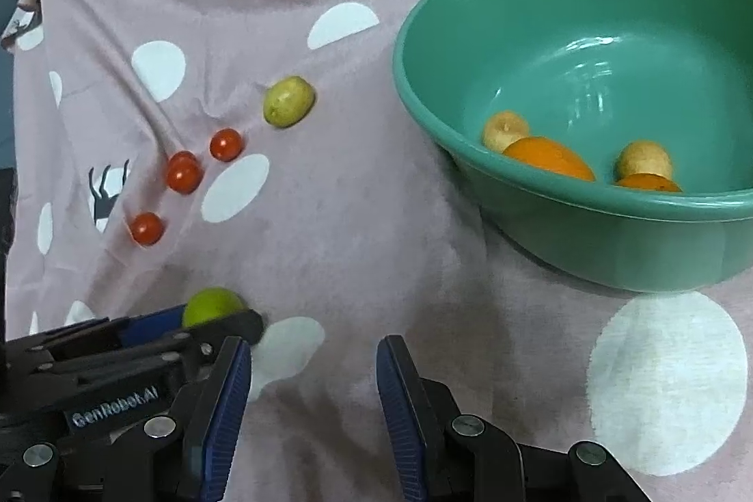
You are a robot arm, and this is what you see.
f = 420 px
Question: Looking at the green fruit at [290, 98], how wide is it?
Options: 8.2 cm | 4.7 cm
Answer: 4.7 cm

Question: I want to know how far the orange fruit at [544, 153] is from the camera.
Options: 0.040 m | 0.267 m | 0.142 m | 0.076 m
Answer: 0.142 m

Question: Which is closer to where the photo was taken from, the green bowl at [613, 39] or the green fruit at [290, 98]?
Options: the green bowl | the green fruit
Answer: the green bowl

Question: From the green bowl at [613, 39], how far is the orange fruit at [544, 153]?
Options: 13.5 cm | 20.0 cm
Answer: 13.5 cm

